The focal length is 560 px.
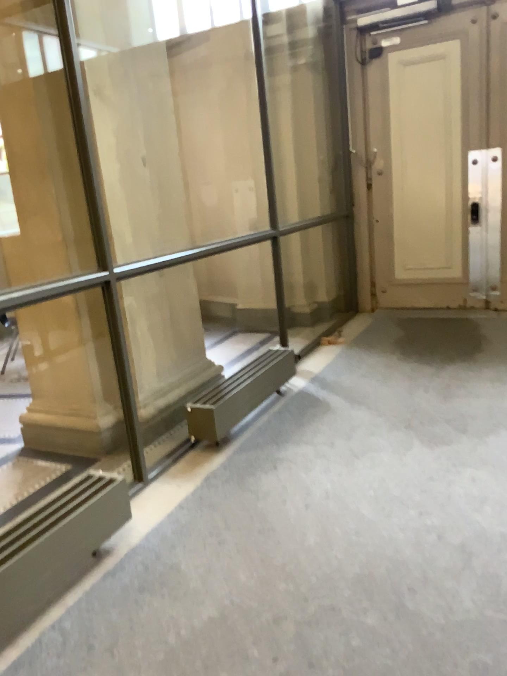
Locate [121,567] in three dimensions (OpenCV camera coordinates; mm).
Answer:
(-551, 960, 2309)

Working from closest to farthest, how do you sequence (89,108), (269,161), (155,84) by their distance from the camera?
(89,108), (155,84), (269,161)

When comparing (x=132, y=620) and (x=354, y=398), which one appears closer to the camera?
(x=132, y=620)

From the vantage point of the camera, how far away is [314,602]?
201 cm

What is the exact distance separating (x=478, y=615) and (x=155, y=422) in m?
2.25

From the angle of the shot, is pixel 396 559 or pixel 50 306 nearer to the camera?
pixel 396 559

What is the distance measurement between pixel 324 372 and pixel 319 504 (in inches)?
77.4

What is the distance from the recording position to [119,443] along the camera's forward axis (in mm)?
3459

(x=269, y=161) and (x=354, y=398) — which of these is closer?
(x=354, y=398)

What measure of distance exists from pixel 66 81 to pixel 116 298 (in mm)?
1319

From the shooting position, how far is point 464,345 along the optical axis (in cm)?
484

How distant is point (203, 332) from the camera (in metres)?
4.82

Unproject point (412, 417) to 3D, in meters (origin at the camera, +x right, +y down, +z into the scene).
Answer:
(0.99, 0.51, 3.49)

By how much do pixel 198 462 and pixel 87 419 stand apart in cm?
85

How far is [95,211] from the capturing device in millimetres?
2869

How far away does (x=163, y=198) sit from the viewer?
3.75 meters

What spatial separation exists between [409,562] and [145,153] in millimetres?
2794

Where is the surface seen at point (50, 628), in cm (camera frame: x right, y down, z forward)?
(-74, 106, 202)

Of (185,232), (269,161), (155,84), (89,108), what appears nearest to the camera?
(89,108)

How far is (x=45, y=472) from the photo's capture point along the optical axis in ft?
11.1

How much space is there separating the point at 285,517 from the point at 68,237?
6.55 ft

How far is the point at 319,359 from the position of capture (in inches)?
191

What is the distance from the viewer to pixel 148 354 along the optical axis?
3615 mm
